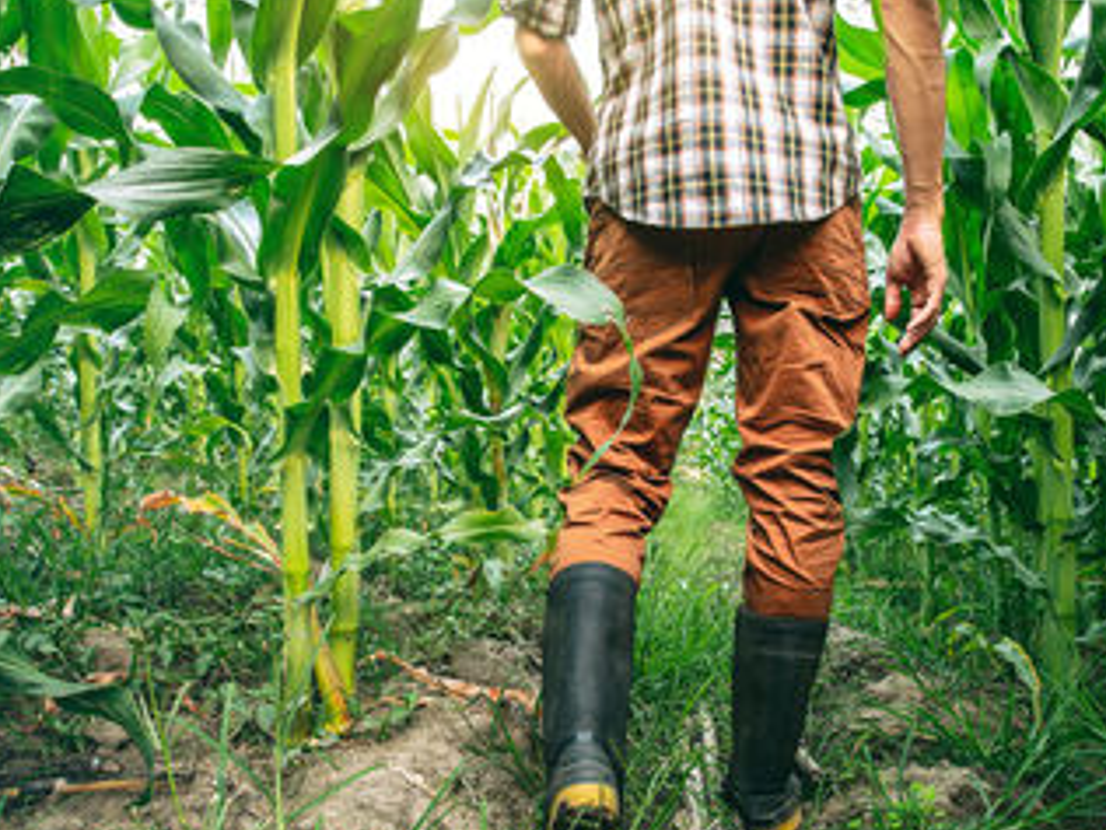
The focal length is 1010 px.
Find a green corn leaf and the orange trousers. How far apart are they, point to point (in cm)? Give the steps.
Green corn leaf: pixel (180, 183), depth ≈ 126.7 cm
Orange trousers: pixel (768, 393), depth ≈ 148.4 cm
Gap in the image plane ≈ 79.8 cm
Depth gap = 148.4 − 126.7 = 21.7 cm
Distance = √(gap in the image plane² + depth gap²) = √(79.8² + 21.7²) = 82.7 cm
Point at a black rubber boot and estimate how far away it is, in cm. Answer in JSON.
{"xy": [586, 698], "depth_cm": 135.4}
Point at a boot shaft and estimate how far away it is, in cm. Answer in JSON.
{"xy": [771, 709], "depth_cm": 146.2}
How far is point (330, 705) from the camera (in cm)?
154.2
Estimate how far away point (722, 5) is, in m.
1.385
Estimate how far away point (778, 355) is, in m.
1.470
